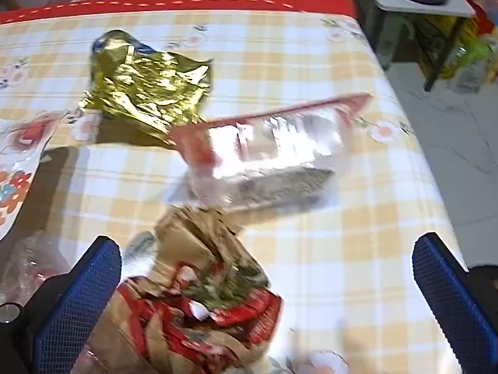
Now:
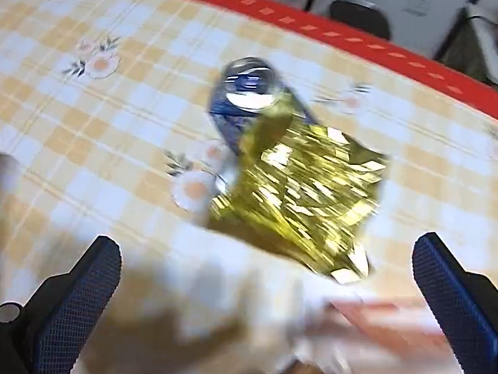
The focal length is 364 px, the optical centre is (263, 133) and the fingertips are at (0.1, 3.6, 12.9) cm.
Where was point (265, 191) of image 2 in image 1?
[117, 97]
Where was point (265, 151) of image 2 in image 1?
[113, 73]
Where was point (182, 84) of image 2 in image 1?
[72, 68]
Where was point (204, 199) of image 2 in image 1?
[92, 130]
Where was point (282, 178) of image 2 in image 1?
[129, 87]
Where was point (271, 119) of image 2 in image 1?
[111, 50]
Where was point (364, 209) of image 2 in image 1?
[197, 95]
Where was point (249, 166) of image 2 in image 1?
[101, 85]
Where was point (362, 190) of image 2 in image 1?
[193, 84]
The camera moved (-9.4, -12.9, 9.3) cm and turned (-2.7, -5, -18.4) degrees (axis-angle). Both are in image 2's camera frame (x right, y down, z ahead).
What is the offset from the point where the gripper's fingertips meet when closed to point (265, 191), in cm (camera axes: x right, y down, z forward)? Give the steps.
In image 1: (117, 97)
Lens distortion: small
With the camera's turn undone = (117, 97) rotated by (2.7, 5, 18.4) degrees = (172, 43)
Disparity in y = 43 - 191 = -148 px
Pixels from centre = 43 - 133 = -90 px
Depth = (focal length * move down - pixels from centre * move ahead) / disparity = (364 * (-12.9) - (-90) * 9.3) / (-148) = (-4695.6 - (-837)) / (-148) = -3858.6 / (-148) = 26.1 cm
Right of the camera = (x - centre x) * depth / focal length = (265 - 263) * 26.1 / 364 = 0.1 cm
Down from the camera = (y - centre y) * depth / focal length = (191 - 133) * 26.1 / 364 = 4.2 cm
Offset = (right, down, depth) - fingertips = (0.1, 4.2, 26.1) - (0.1, 3.6, 12.9) = (0.0, 0.6, 13.2) cm
Between the fingers? no
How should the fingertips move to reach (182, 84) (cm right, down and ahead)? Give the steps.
In image 1: (72, 68)
Lens distortion: too large to triangulate
Depth ≈ 35.1 cm
Right of the camera ≈ -8.0 cm
Down from the camera ≈ -4.8 cm
Offset = (right, down, depth) - fingertips = (-8.0, -4.8, 35.1) - (0.1, 3.6, 12.9) = (-8.1, -8.4, 22.2) cm
Between the fingers? no
